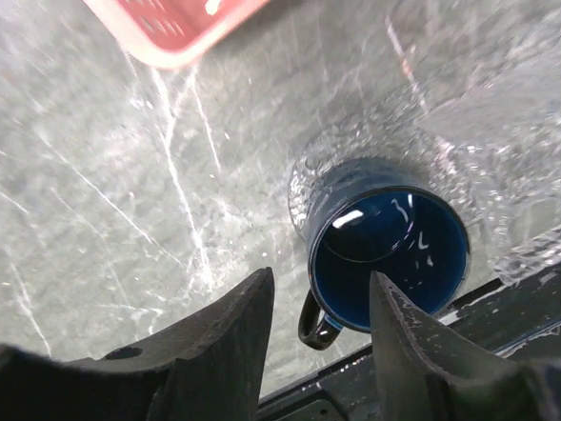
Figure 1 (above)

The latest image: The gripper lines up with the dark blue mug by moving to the right.
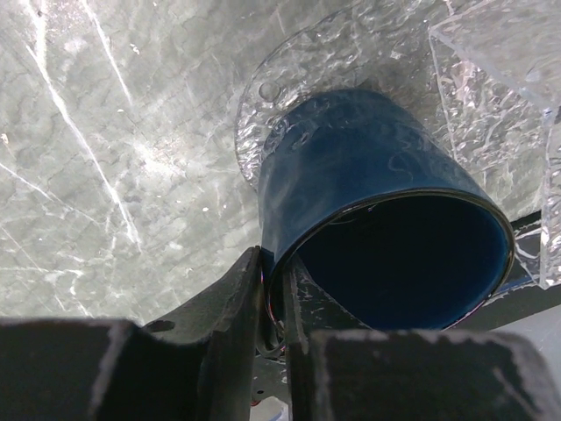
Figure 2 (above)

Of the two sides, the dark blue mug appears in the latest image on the right.
